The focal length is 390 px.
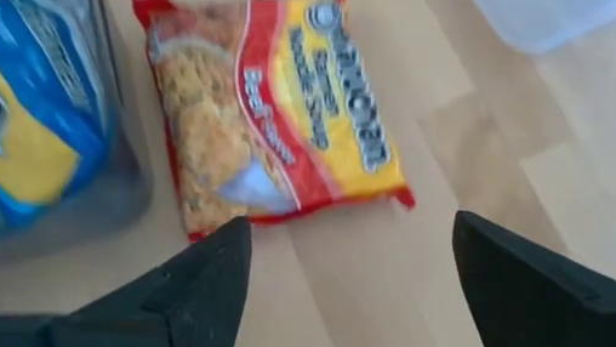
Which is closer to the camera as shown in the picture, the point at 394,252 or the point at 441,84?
the point at 394,252

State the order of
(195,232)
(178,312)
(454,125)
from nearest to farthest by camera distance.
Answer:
(178,312) → (195,232) → (454,125)

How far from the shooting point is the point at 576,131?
9.39 inches

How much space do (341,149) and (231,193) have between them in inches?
2.20

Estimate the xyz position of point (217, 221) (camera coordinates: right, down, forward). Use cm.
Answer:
(-3.9, 2.1, 17.0)

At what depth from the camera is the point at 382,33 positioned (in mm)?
244

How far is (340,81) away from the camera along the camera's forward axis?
20.0 centimetres

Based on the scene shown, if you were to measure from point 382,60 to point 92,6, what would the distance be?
155 millimetres

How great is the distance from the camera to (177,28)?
0.198 m

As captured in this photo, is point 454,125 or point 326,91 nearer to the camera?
point 326,91

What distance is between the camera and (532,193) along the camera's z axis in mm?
223

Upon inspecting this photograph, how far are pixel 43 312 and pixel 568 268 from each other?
0.210 metres

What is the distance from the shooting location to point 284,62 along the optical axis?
0.653ft

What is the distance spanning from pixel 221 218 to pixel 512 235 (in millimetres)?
118

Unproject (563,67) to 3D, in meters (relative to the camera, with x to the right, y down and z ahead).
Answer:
(0.166, -0.069, 0.251)

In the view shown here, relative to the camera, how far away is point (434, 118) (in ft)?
0.755

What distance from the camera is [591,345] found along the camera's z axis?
0.060 meters

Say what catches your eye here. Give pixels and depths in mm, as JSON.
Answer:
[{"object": "red packet", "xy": [271, 109], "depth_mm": 189}]
